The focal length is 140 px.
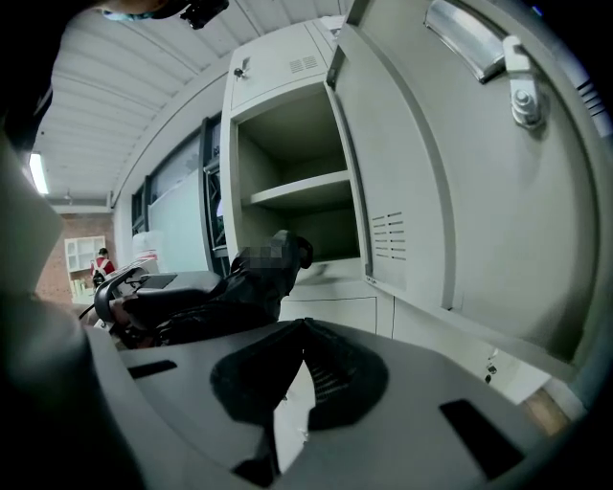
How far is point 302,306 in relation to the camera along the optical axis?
25.8 cm

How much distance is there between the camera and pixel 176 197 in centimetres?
138.8

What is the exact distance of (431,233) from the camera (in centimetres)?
10.0

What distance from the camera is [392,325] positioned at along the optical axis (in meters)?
0.21

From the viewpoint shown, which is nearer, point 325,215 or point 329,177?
point 329,177

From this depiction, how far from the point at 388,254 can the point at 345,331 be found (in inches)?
5.23

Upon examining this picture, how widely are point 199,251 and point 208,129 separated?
4.489 feet

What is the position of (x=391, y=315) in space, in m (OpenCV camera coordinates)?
(0.145, 0.121, 0.215)

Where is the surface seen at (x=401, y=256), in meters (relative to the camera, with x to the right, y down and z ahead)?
(0.109, 0.013, 0.149)

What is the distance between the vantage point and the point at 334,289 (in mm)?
243

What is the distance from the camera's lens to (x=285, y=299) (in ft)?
0.88

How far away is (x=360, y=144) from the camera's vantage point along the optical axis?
0.639 feet

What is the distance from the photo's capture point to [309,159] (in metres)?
0.58

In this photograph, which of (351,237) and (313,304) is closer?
(313,304)

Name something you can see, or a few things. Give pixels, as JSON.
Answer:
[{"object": "umbrella", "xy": [245, 286]}]

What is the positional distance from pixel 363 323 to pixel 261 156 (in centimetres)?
53.5

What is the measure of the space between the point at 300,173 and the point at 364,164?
486 millimetres

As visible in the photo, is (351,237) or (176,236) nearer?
(351,237)
